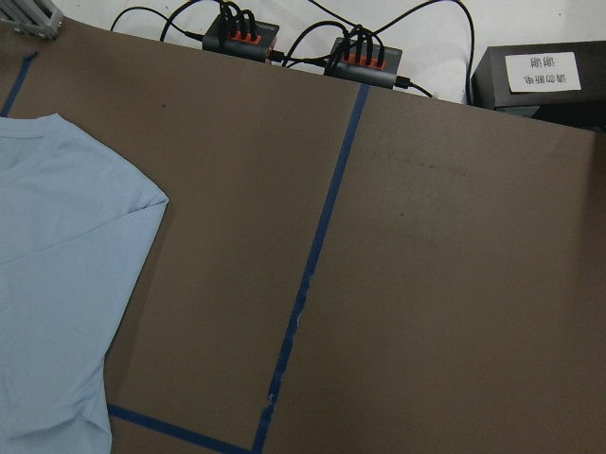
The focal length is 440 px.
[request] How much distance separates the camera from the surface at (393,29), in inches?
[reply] 24.2in
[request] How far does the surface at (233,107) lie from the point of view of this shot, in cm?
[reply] 49.4cm
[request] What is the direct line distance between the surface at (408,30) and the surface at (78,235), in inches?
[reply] 19.8in
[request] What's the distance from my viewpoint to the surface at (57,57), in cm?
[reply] 52.5cm
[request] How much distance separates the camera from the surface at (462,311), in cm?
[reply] 42.6cm
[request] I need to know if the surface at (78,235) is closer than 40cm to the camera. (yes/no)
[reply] no
